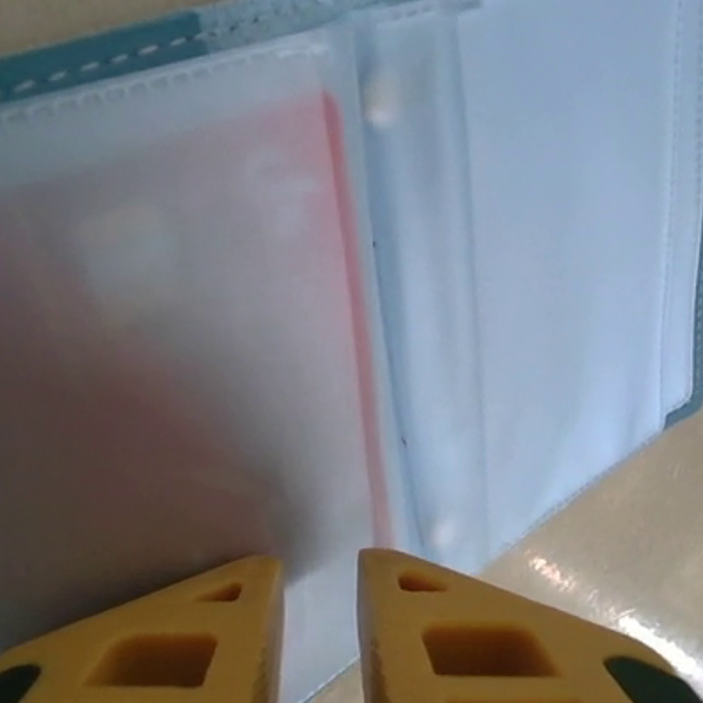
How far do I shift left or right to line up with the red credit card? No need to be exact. 24 mm left
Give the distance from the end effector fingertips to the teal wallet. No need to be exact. 42 mm
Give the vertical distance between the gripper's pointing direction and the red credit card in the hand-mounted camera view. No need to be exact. 34 mm up
